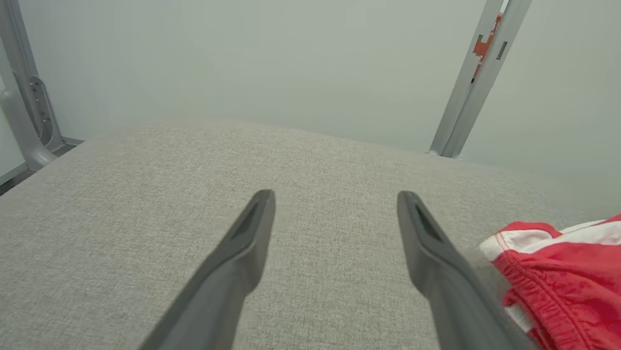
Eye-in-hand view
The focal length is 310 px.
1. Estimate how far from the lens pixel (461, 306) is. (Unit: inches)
2.5 inches
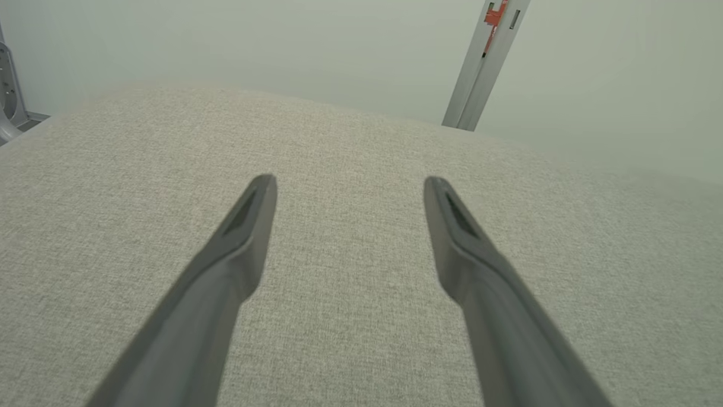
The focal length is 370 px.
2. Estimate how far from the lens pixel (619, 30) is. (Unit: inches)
27.0 inches
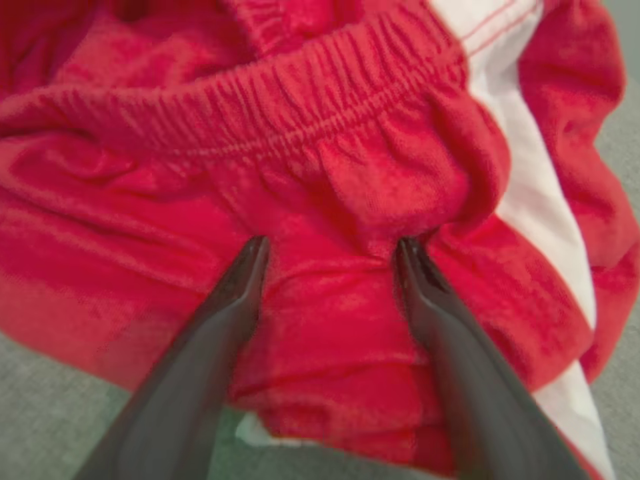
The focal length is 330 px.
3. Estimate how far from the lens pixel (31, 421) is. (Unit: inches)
2.6 inches
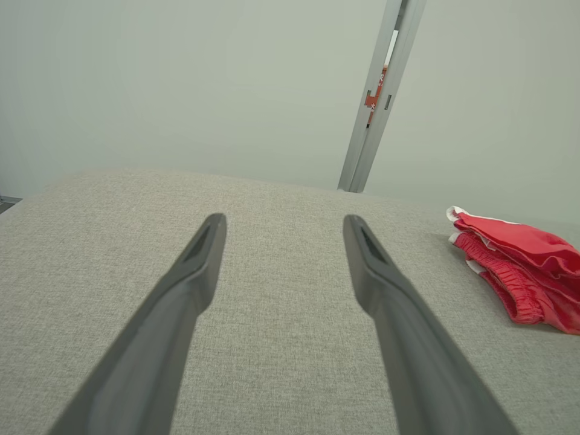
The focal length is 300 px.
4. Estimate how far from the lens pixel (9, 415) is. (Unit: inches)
6.2 inches
